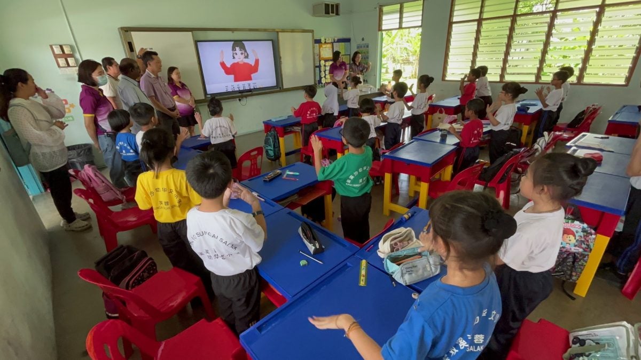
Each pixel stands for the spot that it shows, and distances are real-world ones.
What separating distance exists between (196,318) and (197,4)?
5471mm

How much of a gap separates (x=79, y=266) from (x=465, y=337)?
3054mm

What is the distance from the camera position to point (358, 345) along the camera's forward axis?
2.75 ft

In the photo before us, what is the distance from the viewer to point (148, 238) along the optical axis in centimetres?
287

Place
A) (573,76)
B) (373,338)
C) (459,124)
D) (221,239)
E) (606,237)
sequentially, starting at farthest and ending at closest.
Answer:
(573,76) → (459,124) → (606,237) → (221,239) → (373,338)

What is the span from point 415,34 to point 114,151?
7061mm

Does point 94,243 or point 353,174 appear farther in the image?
point 94,243

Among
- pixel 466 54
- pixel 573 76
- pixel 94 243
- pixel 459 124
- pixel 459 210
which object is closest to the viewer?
pixel 459 210

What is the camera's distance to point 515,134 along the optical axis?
12.9 ft

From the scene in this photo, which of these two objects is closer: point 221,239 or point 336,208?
point 221,239

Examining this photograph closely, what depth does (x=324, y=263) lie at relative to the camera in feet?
4.53

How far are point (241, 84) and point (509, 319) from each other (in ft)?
20.0

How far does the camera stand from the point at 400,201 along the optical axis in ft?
11.3

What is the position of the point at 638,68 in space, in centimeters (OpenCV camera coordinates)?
(543, -192, 489)

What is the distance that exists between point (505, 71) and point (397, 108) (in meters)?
3.88

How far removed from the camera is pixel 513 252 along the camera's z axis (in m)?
1.21

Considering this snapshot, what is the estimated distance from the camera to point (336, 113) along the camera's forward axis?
517cm

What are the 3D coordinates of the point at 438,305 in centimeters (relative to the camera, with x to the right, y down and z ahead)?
(30, 32, 74)

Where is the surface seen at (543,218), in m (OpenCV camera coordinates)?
(0.91, 0.16, 1.17)

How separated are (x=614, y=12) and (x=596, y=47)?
1.81ft

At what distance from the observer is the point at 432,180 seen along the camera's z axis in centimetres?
347

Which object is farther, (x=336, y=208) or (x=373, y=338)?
(x=336, y=208)

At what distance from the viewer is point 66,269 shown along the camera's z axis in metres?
2.49
